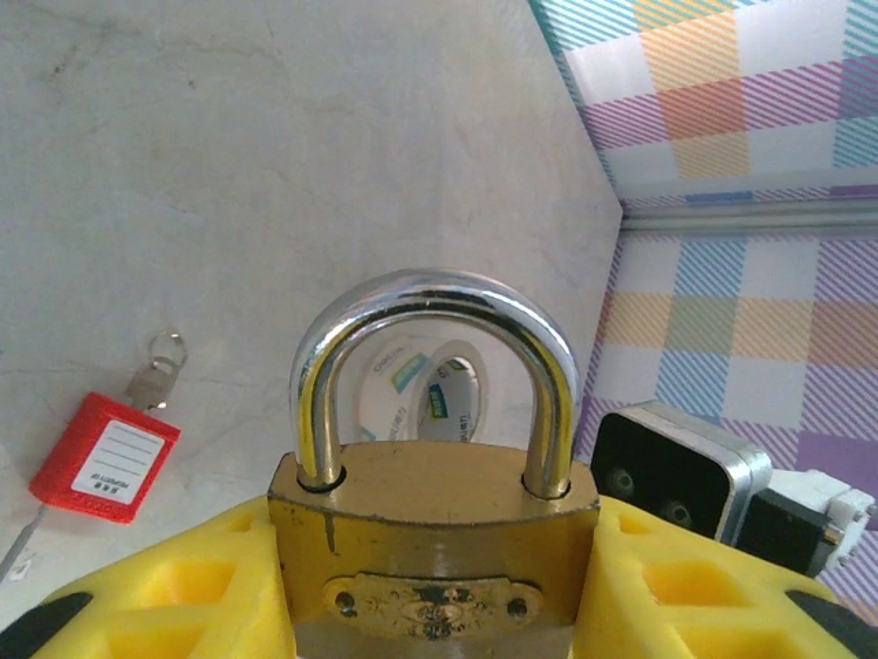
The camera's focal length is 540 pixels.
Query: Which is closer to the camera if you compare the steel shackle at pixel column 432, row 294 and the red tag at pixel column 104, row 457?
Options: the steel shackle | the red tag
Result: the steel shackle
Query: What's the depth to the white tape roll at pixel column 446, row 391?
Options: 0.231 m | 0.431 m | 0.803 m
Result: 0.431 m
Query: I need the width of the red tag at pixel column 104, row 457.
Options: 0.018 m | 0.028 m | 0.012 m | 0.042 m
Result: 0.042 m
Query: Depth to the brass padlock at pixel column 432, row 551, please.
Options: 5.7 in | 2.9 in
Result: 2.9 in
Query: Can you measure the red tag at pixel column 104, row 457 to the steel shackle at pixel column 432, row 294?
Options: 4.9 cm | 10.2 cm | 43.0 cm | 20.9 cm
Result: 20.9 cm
